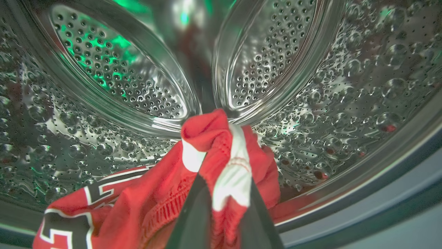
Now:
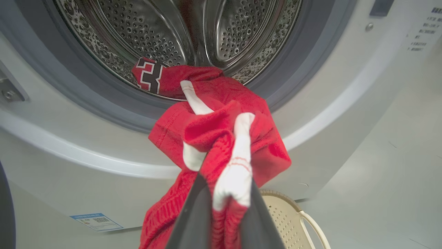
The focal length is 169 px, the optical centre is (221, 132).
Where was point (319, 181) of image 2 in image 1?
out of view
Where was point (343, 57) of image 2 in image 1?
out of view
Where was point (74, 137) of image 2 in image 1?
out of view
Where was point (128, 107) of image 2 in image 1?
out of view
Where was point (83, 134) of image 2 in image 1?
out of view
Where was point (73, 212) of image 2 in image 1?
out of view
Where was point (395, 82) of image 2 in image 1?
out of view
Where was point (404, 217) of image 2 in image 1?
out of view
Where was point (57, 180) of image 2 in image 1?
out of view
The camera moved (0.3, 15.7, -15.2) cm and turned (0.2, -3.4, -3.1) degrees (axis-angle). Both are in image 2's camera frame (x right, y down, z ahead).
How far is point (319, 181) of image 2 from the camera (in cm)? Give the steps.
Match in image 1: out of view, so can't triangulate
Estimated depth ≈ 35.2 cm
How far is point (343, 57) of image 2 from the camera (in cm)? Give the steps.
Match in image 1: out of view, so can't triangulate
Estimated depth ≈ 17.9 cm
